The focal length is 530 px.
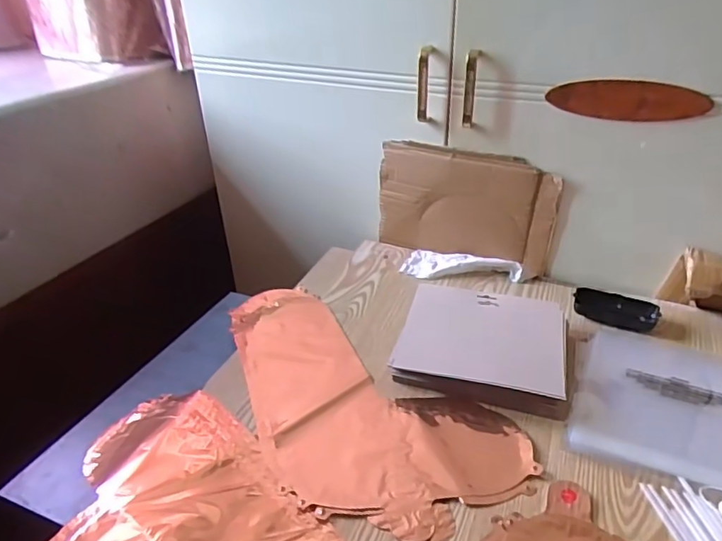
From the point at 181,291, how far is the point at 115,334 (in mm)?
178

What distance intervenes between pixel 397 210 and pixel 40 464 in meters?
0.61

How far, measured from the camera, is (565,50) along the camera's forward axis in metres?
1.58

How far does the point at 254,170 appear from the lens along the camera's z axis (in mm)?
1151

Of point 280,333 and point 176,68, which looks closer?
point 280,333

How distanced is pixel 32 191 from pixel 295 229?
1.680ft

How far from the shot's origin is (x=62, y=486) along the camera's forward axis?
568 millimetres

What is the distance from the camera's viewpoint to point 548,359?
0.63 meters

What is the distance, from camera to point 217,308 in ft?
2.71

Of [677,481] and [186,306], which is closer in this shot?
[677,481]

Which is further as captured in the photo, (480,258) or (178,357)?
(480,258)

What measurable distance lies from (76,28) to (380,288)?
0.91 m

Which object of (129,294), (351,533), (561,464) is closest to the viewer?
(351,533)

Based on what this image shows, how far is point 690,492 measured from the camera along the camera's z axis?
1.633ft

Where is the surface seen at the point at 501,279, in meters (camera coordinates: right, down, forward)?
(0.225, 0.015, 0.840)

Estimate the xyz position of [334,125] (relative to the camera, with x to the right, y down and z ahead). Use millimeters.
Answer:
(-59, -323, 1213)

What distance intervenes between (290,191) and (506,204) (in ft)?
1.84

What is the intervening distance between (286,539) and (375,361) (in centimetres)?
26.2

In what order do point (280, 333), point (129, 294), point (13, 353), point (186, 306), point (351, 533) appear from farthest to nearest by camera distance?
point (186, 306)
point (129, 294)
point (13, 353)
point (280, 333)
point (351, 533)

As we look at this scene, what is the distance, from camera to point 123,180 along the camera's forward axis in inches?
45.15

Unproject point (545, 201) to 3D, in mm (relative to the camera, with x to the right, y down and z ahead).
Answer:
(275, -102, 789)

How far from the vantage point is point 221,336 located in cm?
78.7

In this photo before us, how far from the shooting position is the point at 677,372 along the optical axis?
0.64m
